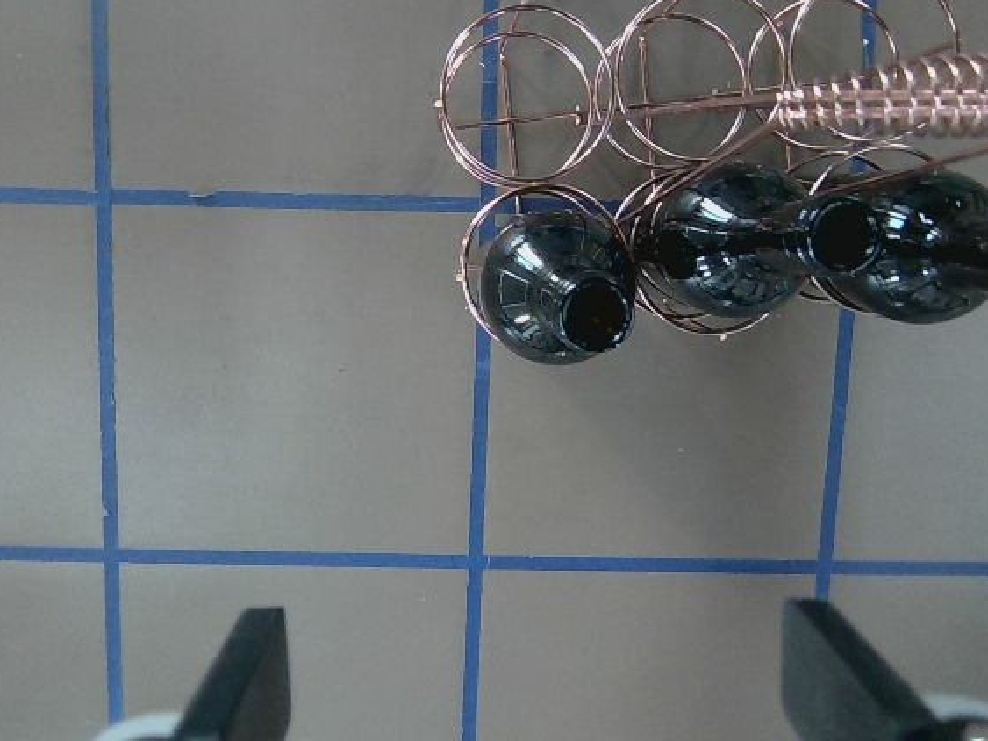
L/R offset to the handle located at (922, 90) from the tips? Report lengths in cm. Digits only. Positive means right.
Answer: 10.1
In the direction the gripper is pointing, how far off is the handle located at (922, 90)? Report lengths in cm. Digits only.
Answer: 5.2
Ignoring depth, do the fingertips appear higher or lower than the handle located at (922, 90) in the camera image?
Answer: lower
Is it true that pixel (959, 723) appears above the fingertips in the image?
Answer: no
